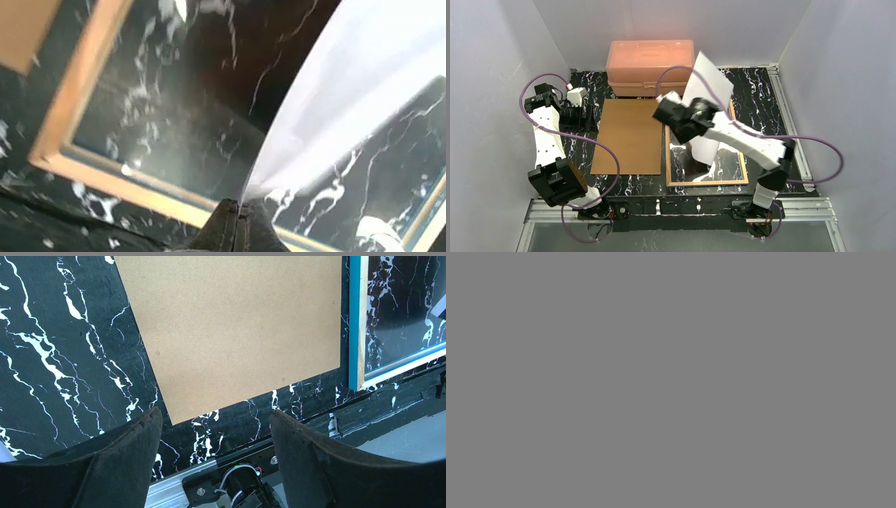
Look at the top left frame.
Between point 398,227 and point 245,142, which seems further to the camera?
point 398,227

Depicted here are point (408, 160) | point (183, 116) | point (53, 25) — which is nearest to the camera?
point (53, 25)

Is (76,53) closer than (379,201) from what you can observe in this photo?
Yes

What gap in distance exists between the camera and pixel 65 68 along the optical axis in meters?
0.36

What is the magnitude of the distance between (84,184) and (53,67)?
8.6cm

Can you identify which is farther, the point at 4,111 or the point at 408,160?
the point at 408,160

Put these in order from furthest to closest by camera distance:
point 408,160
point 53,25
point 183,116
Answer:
point 408,160
point 183,116
point 53,25

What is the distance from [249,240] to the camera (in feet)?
0.34

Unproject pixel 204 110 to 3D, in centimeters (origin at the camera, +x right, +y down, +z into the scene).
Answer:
(-1.3, -1.1, 38.2)

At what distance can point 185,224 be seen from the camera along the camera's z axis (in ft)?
1.34

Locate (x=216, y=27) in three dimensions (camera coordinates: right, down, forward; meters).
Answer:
(-0.003, -0.071, 0.365)

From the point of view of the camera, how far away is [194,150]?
0.39 m

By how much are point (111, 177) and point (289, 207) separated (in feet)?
0.49

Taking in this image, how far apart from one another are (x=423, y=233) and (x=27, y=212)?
1.126 ft

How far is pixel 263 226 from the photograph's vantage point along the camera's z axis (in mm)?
116

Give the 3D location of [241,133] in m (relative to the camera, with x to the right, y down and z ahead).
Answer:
(0.015, 0.006, 0.392)

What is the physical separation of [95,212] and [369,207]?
233 millimetres

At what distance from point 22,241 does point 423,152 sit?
0.34 meters

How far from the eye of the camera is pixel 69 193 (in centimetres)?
38.9

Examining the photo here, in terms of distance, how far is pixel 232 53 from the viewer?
37.2 centimetres

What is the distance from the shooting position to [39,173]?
0.38 meters

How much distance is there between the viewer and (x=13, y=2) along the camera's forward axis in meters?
0.34

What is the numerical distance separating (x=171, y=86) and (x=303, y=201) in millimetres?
149
